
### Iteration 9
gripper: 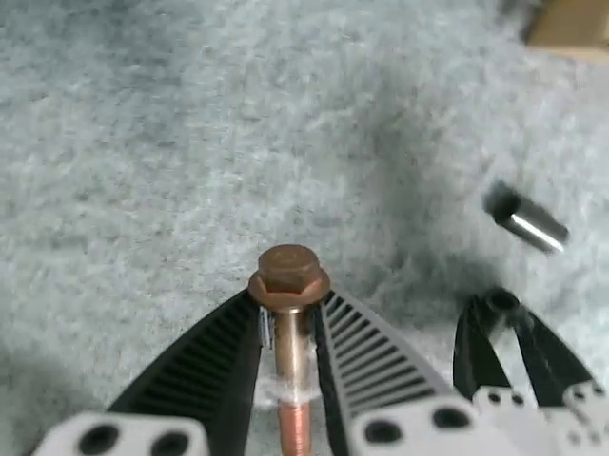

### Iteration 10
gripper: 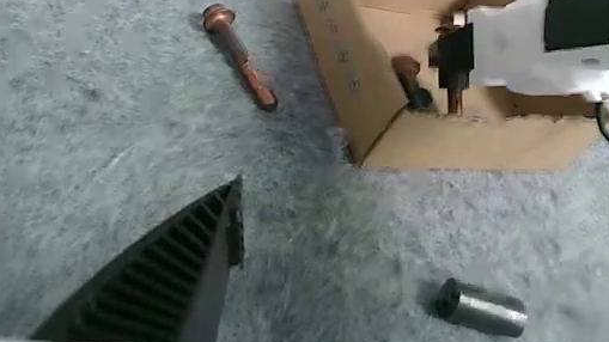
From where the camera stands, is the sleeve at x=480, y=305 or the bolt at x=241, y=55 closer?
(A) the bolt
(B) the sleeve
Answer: B
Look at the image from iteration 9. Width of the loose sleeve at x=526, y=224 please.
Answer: 19 mm.
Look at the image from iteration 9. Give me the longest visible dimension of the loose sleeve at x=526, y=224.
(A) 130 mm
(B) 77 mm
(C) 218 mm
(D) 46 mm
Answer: D
